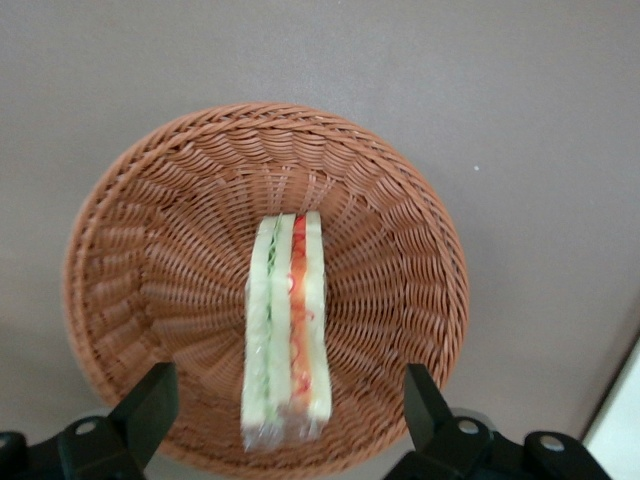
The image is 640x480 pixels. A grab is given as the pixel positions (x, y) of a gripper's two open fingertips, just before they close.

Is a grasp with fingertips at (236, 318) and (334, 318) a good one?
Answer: Yes

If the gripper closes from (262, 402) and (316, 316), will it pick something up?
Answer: No

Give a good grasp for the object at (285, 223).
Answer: [[231, 344], [342, 338]]

